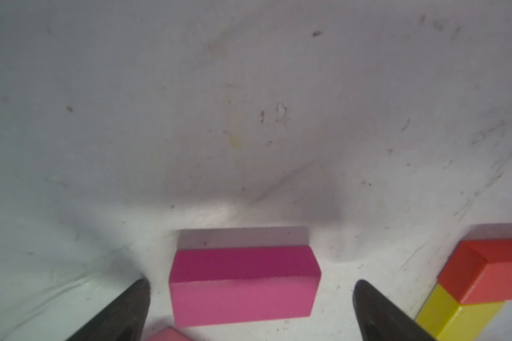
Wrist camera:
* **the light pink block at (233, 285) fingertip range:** 2.0 cm
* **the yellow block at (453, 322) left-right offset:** Right by 11.2 cm
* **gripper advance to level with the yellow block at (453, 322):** 0.5 cm
